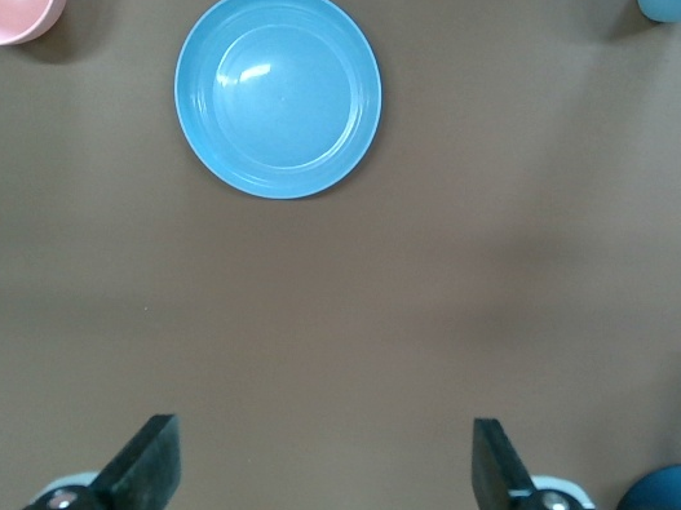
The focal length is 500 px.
Q: Quick one: the blue plate located at (277, 92) nearer the lens than point (376, 395)? True or false?
A: true
Q: I want to know how far point (626, 225) is from the camera. (Unit: cm)
A: 52.7
Q: Work out how far the blue plate located at (277, 92) is from point (198, 273). (Unit: cm)
A: 21.1
Q: Point (341, 186) is how far from the camera? (Unit: cm)
A: 52.6
Q: Checking: how far is point (465, 377) from my camera right now? (Unit: cm)
A: 57.4
